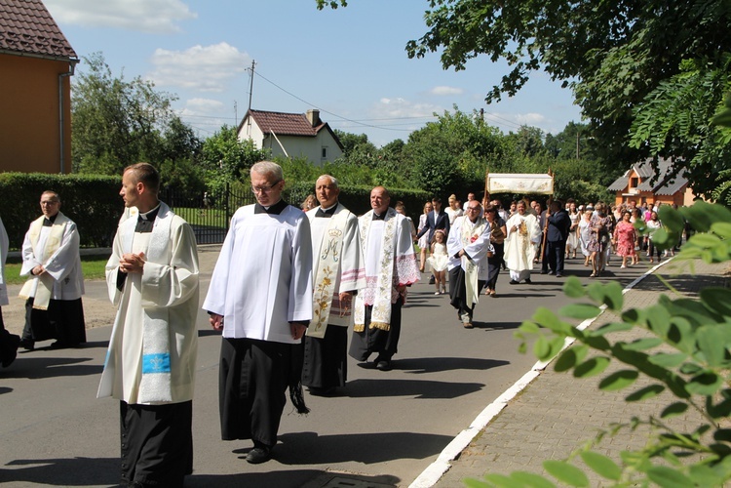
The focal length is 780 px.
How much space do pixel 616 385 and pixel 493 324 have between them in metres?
11.3

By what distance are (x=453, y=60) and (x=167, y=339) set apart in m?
14.3

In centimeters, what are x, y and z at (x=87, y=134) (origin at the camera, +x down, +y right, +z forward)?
(-601, -1524, 4256)

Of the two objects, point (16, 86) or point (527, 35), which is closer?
point (527, 35)

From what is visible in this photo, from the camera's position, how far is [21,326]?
11484mm

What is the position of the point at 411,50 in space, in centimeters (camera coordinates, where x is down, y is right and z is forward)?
(-454, 109, 1822)

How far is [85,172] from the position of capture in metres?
38.1

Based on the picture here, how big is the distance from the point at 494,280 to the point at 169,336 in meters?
12.1

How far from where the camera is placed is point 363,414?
6977 mm

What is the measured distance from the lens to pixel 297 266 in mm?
5785

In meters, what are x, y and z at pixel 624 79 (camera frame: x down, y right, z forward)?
(-2.88, 4.53, 13.62)

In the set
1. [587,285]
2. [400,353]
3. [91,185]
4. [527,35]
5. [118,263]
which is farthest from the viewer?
[91,185]

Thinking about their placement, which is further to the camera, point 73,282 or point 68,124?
point 68,124

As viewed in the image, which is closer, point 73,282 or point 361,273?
point 361,273

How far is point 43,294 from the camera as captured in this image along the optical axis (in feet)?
32.3

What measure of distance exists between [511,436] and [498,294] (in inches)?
423

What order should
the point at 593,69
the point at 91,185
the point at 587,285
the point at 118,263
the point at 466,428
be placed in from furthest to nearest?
the point at 91,185 > the point at 593,69 > the point at 466,428 > the point at 118,263 > the point at 587,285

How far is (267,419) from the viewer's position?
553 cm

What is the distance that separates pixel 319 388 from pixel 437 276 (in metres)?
8.86

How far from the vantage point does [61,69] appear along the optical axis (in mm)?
25484

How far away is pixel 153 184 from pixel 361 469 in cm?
246

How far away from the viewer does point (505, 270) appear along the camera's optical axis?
22609 mm

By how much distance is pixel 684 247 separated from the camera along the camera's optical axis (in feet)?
4.50
